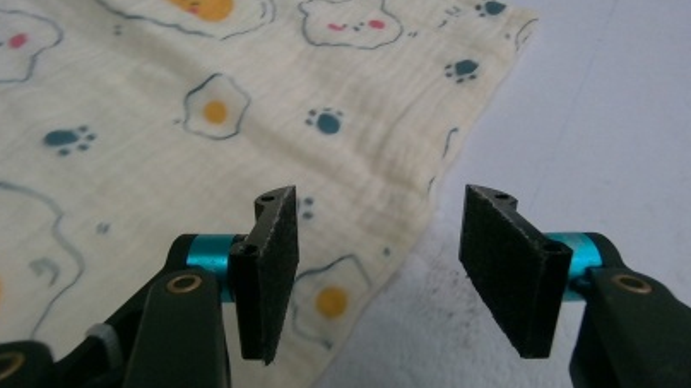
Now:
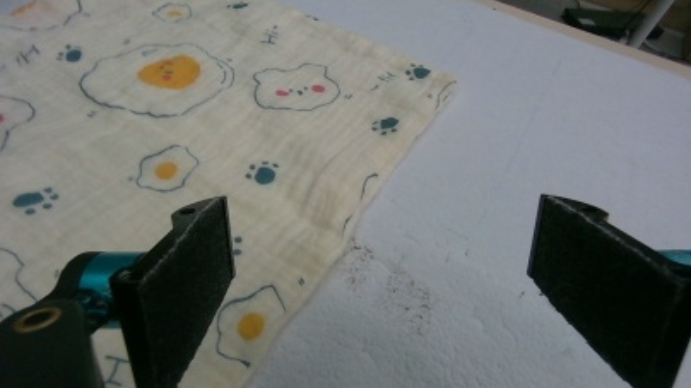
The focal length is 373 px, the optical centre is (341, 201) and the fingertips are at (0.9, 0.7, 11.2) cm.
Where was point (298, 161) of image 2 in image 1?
[366, 109]
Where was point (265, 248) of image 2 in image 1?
[341, 213]
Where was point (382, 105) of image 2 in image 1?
[453, 45]
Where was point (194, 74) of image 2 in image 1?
[226, 6]
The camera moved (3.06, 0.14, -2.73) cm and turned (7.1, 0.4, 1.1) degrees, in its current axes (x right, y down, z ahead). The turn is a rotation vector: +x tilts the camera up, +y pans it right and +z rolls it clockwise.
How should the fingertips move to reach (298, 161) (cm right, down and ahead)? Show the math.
Match in image 1: (366, 109)
Lens distortion: small
Without the rotation = (366, 109) rotated by (-7.1, -0.4, -1.1) degrees = (362, 156)
Parallax in x = 362 - 298 = 64 px
Pixels from centre = 362 - 341 = 21 px
Depth = (focal length * move right - pixels from centre * move ahead) / parallax = (373 * 3.06 - 21 * (-2.73)) / 64 = (1141.38 - (-57.33)) / 64 = 1198.71 / 64 = 18.7 cm
Right of the camera = (x - centre x) * depth / focal length = (298 - 341) * 18.7 / 373 = -2.2 cm
Down from the camera = (y - centre y) * depth / focal length = (161 - 201) * 18.7 / 373 = -2.0 cm
From the fingertips = (right, down, depth) - fingertips = (-2.2, -2.0, 18.7) - (0.9, 0.7, 11.2) = (-3.1, -2.7, 7.5) cm
Between the fingers? no
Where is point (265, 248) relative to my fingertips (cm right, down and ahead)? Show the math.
Match in image 1: (341, 213)
Lens distortion: small
Without the rotation = (341, 213) rotated by (-7.1, -0.4, -1.1) degrees = (339, 260)
Parallax in x = 339 - 265 = 74 px
Pixels from centre = 339 - 341 = -2 px
Depth = (focal length * move right - pixels from centre * move ahead) / parallax = (373 * 3.06 - (-2) * (-2.73)) / 74 = (1141.38 - 5.46) / 74 = 1135.92 / 74 = 15.4 cm
Right of the camera = (x - centre x) * depth / focal length = (265 - 341) * 15.4 / 373 = -3.1 cm
Down from the camera = (y - centre y) * depth / focal length = (248 - 201) * 15.4 / 373 = 1.9 cm
From the fingertips = (right, down, depth) - fingertips = (-3.1, 1.9, 15.4) - (0.9, 0.7, 11.2) = (-4.0, 1.2, 4.2) cm
Between the fingers? no
